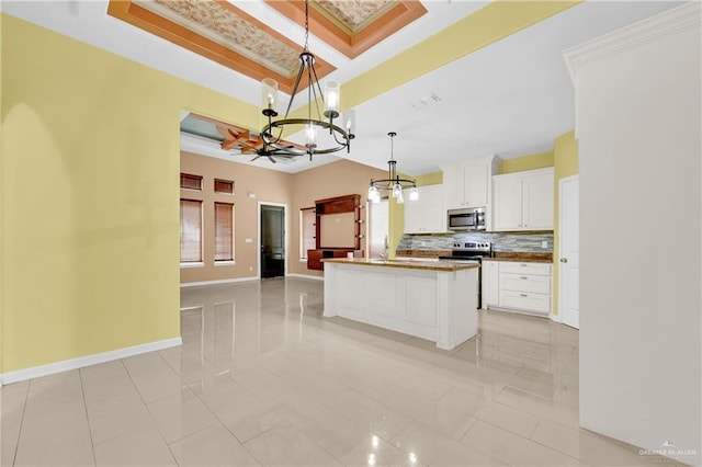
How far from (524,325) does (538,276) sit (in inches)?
35.7

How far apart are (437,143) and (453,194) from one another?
4.69ft

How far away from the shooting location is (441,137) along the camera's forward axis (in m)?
4.25

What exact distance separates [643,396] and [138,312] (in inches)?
162

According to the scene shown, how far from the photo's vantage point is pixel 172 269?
326 centimetres

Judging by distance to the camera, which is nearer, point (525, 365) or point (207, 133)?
point (525, 365)

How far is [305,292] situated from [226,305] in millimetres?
1817

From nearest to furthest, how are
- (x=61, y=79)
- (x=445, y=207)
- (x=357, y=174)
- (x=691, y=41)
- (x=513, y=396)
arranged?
(x=691, y=41), (x=513, y=396), (x=61, y=79), (x=445, y=207), (x=357, y=174)

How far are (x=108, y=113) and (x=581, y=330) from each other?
173 inches

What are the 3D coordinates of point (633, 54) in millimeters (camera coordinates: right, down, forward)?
(1661, -1055, 1720)

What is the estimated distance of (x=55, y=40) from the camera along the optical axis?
103 inches

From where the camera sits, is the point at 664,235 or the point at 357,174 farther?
the point at 357,174

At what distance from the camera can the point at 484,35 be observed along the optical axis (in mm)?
2258

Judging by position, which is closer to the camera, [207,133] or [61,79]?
[61,79]

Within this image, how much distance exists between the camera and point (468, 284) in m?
3.53

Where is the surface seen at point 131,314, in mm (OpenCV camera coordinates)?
(-2246, 823, 2986)

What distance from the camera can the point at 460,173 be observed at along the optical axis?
5.51 m

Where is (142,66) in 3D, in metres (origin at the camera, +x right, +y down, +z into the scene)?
(-2.18, -1.74, 3.05)

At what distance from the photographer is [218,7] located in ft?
8.48

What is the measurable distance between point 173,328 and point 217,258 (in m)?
4.76

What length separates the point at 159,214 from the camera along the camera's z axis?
10.4 feet

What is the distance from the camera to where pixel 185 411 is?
200cm

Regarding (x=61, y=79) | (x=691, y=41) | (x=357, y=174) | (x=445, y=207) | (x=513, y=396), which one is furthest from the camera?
(x=357, y=174)
